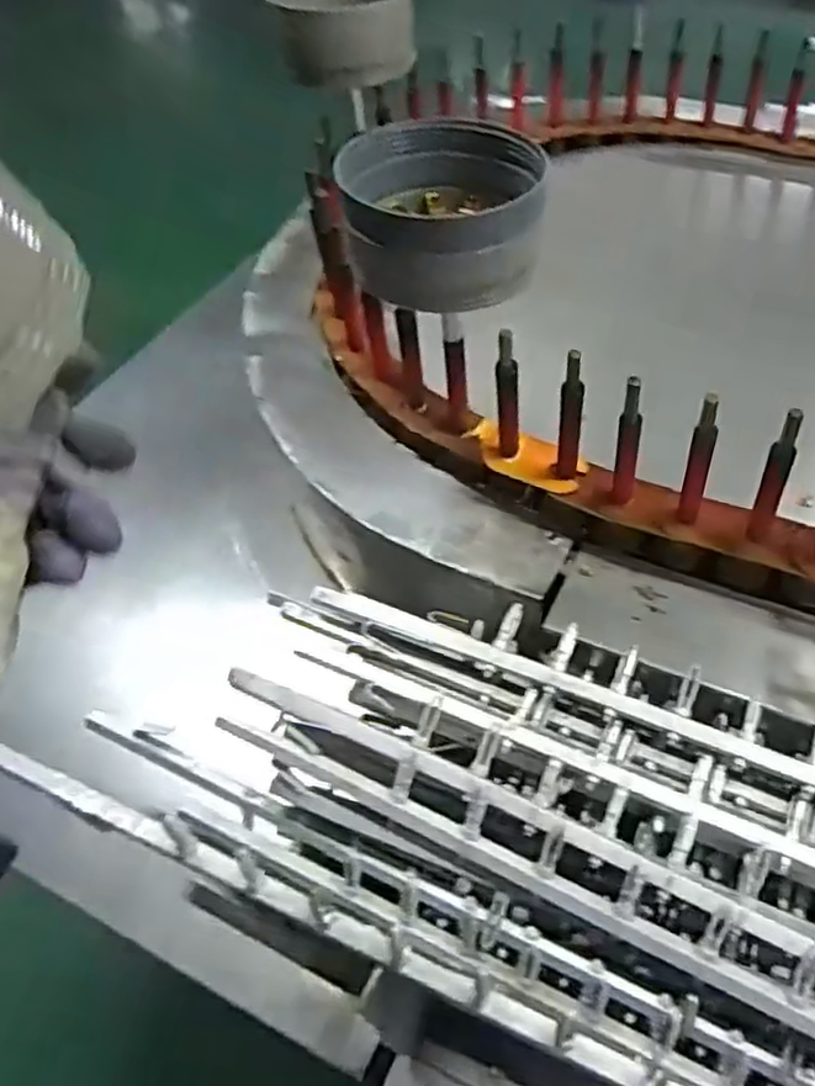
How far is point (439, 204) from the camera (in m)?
0.52
